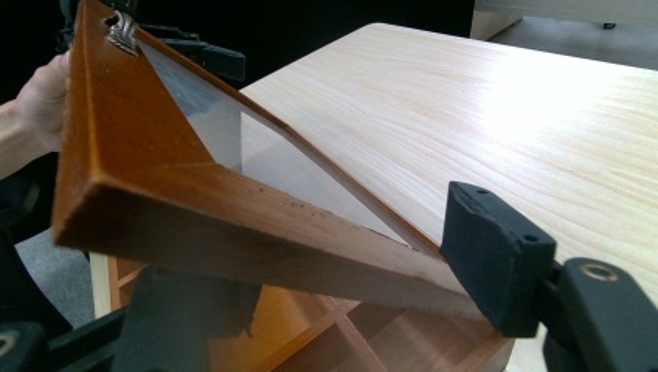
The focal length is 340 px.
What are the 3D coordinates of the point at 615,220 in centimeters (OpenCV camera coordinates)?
(21.6, 2.7, 25.1)

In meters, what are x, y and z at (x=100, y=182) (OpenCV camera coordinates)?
(-0.029, 0.000, 0.042)

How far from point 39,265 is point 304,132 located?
5.397ft

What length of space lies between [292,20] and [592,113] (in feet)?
3.215

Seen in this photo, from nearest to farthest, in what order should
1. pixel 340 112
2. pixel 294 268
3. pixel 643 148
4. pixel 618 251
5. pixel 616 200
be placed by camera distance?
pixel 294 268 < pixel 618 251 < pixel 616 200 < pixel 643 148 < pixel 340 112

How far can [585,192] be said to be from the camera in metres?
0.275

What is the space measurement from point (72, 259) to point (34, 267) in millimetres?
185

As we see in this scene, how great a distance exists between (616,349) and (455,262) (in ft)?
0.150

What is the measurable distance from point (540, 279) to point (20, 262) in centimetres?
57.5

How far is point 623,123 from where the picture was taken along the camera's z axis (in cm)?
32.2

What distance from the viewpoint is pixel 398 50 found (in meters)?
0.563

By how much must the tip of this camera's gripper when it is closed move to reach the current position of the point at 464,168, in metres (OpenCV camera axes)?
(0.124, -0.024, 0.217)

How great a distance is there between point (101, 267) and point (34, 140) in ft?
0.463

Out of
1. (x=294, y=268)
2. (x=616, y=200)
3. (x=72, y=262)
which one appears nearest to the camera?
(x=294, y=268)

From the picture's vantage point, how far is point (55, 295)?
1308 millimetres

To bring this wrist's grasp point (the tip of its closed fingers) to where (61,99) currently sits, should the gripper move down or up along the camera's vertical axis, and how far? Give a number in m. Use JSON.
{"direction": "up", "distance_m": 0.083}

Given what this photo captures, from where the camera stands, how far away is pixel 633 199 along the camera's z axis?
0.856 feet

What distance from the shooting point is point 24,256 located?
60.30 inches

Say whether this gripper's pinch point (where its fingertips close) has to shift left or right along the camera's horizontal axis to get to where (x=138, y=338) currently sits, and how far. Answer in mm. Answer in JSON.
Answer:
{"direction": "left", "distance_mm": 39}

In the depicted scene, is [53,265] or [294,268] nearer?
[294,268]

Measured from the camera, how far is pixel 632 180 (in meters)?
0.273

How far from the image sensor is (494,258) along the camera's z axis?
0.249 ft

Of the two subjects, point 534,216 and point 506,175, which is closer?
point 534,216

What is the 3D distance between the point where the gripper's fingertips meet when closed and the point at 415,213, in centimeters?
20.4

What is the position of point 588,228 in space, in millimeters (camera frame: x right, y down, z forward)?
(196, 33, 252)

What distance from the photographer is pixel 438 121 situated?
0.395 metres

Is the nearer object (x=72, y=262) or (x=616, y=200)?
(x=616, y=200)
